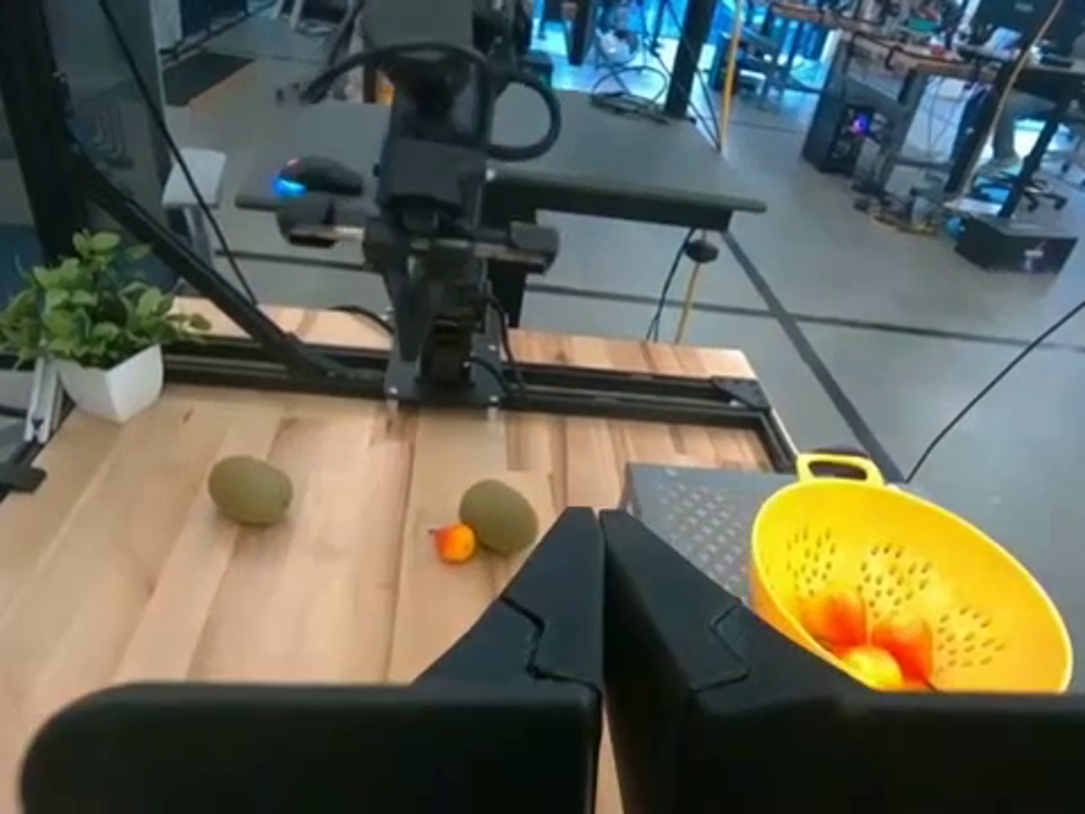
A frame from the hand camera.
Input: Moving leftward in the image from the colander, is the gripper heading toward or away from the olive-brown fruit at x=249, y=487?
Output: toward
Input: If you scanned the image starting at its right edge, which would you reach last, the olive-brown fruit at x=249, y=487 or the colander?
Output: the olive-brown fruit
